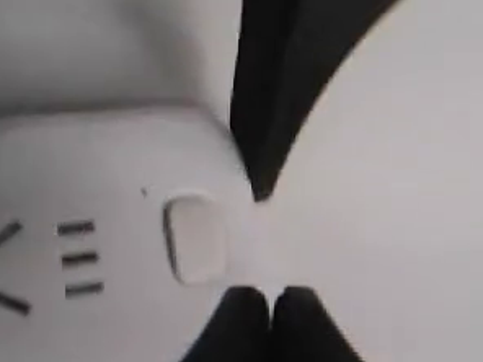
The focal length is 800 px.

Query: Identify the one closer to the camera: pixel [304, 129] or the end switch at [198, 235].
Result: end switch at [198, 235]
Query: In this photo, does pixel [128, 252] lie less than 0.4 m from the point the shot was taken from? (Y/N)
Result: Y
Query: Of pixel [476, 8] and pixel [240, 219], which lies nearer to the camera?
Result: pixel [240, 219]
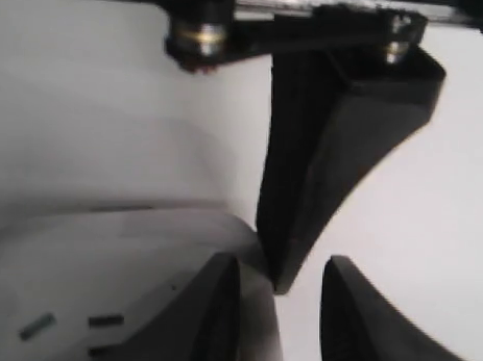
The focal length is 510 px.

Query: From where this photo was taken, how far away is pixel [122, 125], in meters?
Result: 0.154
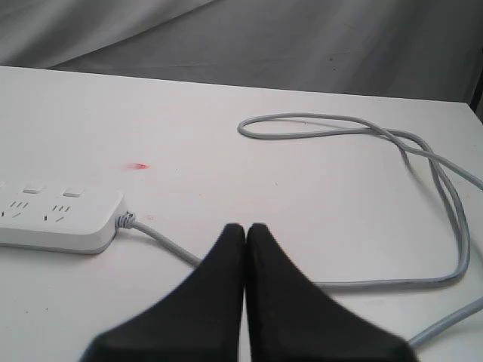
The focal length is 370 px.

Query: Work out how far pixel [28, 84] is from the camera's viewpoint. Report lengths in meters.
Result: 0.664
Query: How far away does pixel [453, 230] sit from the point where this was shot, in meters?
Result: 0.393
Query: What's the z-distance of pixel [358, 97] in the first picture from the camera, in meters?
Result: 0.233
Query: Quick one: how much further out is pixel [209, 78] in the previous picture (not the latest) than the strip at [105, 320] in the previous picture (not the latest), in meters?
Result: 0.060
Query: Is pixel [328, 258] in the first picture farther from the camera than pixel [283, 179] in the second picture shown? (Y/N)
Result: Y
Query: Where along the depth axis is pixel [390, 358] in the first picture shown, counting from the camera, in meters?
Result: 0.215
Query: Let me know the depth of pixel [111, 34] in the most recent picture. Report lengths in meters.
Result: 1.138
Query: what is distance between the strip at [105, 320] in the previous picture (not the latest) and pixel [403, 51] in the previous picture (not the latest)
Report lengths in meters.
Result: 0.076
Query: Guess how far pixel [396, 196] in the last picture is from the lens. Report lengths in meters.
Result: 0.436
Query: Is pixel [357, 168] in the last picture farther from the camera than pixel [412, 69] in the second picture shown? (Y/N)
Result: Y
